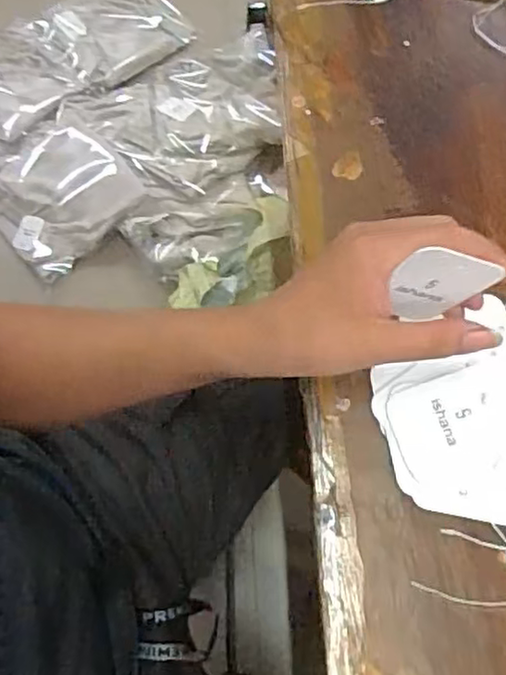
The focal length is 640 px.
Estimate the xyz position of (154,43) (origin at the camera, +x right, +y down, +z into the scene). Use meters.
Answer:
(-0.220, -0.650, 1.371)

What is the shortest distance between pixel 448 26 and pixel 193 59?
889mm

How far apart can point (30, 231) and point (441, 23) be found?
0.94 m

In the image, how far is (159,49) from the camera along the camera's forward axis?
135.4cm

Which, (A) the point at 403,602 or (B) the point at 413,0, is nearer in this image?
(A) the point at 403,602

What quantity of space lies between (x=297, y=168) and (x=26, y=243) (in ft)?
2.95

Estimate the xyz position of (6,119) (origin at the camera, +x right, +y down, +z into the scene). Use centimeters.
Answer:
(-50.7, -44.8, 129.0)

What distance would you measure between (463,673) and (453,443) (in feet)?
0.39

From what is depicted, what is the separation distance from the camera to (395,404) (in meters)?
0.39

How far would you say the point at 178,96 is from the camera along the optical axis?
1.24m

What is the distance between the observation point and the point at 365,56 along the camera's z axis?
48.4 cm

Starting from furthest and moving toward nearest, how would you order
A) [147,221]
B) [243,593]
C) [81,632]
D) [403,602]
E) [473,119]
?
1. [147,221]
2. [243,593]
3. [473,119]
4. [81,632]
5. [403,602]

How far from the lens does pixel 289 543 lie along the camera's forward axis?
1096 mm

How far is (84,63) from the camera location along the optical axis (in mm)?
1342

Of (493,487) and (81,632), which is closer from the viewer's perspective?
(493,487)

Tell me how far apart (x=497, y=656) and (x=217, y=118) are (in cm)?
105.1

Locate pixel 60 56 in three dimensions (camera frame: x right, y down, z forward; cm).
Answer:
(-42.0, -61.1, 135.2)

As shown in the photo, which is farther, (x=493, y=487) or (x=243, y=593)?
(x=243, y=593)

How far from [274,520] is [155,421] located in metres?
0.58

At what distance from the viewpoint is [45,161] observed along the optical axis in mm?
1242

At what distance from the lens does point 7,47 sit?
1.37 meters

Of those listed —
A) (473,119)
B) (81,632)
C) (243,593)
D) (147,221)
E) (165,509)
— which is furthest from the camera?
(147,221)

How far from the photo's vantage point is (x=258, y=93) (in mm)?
1206
